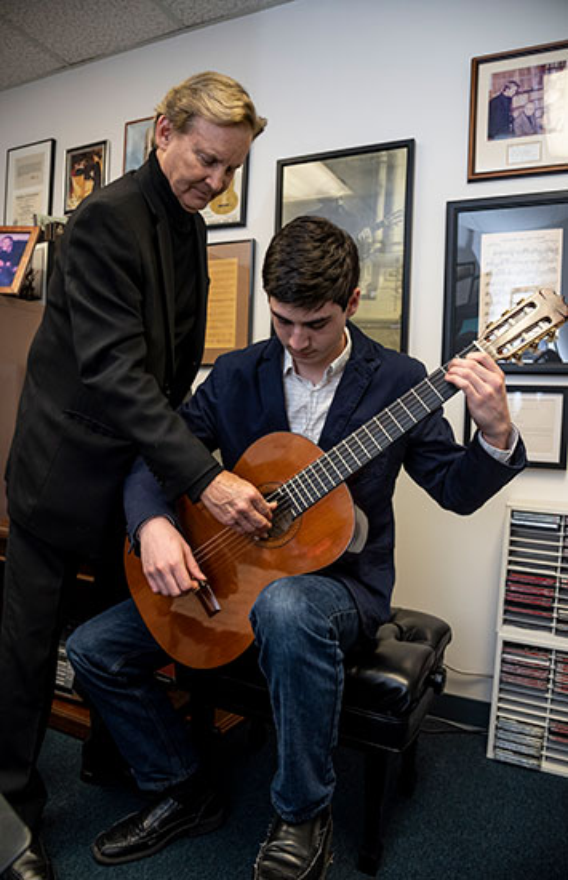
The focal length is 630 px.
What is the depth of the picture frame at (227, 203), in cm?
251.6
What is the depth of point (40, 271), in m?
2.400
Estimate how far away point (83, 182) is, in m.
2.902
